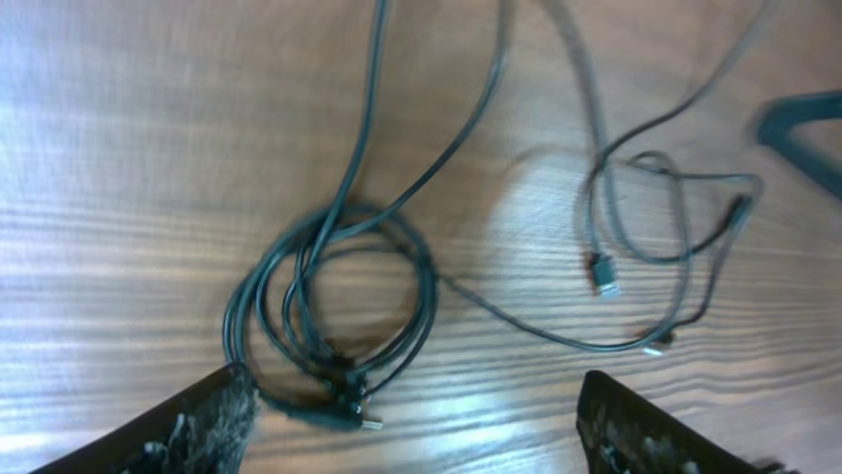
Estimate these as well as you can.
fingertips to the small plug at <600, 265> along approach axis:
0.18 m.
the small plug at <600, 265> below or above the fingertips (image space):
Above.
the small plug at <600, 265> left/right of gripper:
Right.
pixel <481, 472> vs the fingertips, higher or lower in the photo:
Lower.
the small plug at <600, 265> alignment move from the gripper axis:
Right 0.12 m, down 0.07 m.
